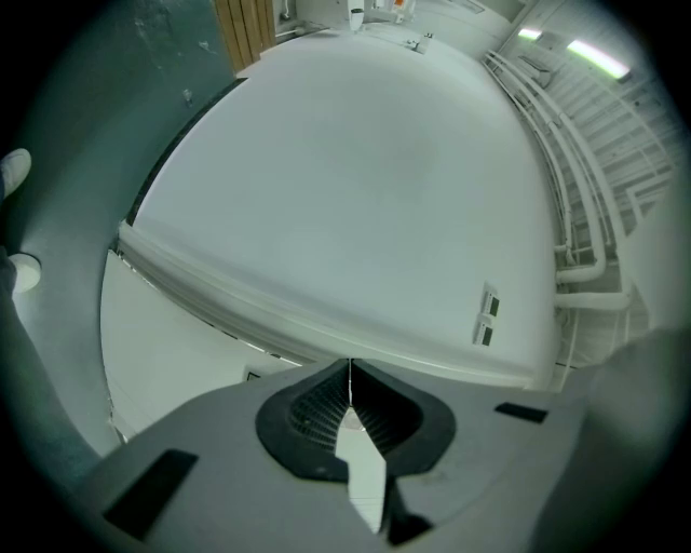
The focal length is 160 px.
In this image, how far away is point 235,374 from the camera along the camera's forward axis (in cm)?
32.4

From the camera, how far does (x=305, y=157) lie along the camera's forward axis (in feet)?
1.447

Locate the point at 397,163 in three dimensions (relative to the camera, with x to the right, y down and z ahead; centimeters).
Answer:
(17.2, -41.4, 50.1)

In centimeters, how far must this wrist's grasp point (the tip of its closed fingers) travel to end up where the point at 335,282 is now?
31.9

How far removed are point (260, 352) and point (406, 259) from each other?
467 mm

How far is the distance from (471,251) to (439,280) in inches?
8.04

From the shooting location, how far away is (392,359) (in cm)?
41.8

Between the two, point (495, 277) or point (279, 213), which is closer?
point (279, 213)

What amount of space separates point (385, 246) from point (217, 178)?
0.573m

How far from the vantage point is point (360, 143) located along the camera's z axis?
48.3 cm

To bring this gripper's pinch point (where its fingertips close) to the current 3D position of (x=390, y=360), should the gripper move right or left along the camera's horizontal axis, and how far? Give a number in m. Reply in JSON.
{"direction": "right", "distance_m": 0.104}

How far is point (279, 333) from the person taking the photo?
37.0cm

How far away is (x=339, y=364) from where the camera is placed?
9.6 cm

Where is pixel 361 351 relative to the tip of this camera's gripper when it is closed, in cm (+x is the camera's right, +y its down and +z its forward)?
(2.2, 13.7, 29.3)

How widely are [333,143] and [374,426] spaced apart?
681mm

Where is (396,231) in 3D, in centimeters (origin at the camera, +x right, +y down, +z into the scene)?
(14.2, -14.2, 47.1)

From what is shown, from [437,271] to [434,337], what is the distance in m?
0.211

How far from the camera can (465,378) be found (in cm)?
46.6

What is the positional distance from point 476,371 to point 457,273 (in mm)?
394

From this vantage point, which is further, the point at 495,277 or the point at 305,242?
the point at 495,277

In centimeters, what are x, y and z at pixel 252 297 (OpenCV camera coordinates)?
(-24.6, 4.8, 37.2)

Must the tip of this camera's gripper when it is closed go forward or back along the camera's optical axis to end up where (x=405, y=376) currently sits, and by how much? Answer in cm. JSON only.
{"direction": "back", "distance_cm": 3.3}

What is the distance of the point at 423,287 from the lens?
472 mm

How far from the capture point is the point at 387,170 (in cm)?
48.9

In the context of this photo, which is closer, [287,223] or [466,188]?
[287,223]
